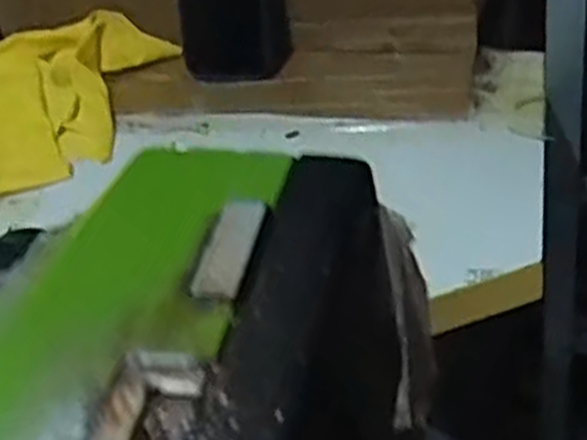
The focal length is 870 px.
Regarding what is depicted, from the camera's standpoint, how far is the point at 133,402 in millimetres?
92

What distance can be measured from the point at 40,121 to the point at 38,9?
177 mm

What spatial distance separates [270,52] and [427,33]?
0.494 ft

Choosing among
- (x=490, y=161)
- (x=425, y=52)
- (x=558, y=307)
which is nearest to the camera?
(x=490, y=161)

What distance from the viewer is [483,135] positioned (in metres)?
0.709

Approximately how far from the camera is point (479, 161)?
2.414 feet

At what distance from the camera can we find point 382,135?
760mm

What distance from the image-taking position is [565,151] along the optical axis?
0.777 m

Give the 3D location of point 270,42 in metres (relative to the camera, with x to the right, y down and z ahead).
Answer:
(-0.021, -0.169, 0.832)

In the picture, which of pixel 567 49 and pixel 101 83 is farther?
pixel 101 83

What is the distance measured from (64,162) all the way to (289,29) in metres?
0.242

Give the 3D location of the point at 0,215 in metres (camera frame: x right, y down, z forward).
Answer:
(-0.239, -0.004, 0.753)

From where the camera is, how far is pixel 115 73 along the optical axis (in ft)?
2.915

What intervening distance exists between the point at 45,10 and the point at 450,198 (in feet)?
1.545

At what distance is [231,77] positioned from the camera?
846 mm

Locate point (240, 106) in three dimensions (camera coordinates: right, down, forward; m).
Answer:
(-0.048, -0.105, 0.813)

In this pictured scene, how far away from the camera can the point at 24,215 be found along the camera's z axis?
29.71 inches

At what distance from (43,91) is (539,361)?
25.31 inches

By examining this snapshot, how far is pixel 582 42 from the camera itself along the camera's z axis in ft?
2.478

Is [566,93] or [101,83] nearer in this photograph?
[566,93]

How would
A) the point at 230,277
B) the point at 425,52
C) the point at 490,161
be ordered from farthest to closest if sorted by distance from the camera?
the point at 425,52 > the point at 490,161 > the point at 230,277

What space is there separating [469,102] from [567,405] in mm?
515

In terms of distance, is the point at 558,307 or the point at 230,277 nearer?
the point at 230,277
